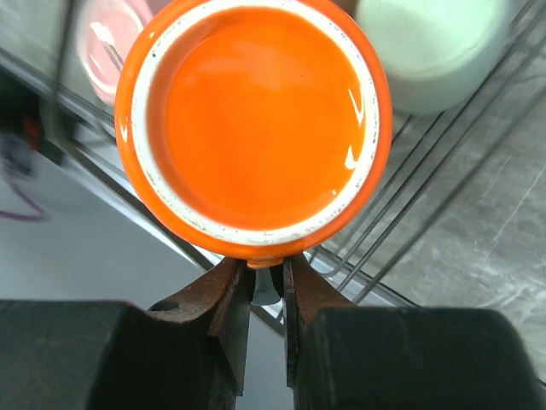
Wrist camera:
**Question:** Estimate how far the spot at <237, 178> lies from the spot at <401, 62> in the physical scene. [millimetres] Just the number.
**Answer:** 83

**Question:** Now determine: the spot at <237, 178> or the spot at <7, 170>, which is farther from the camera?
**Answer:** spot at <7, 170>

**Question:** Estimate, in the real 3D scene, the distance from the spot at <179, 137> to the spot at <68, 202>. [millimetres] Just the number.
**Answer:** 406

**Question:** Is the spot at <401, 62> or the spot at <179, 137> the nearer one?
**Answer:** spot at <179, 137>

